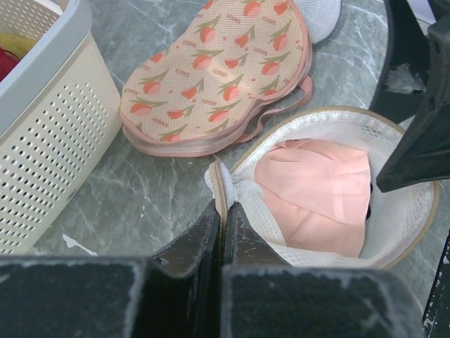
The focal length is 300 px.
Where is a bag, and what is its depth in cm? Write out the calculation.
Pixel: (235, 63)
Edges: (127, 137), (303, 21)
Apparent span = sqrt((303 - 127)^2 + (137 - 21)^2) = 211 px
Real span: about 31.1 cm
Depth = focal length * real span / apparent span = 300 * 31.1 / 211 = 44.2 cm
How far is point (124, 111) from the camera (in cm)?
39.0
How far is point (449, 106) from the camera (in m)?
0.171
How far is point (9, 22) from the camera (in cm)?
39.0
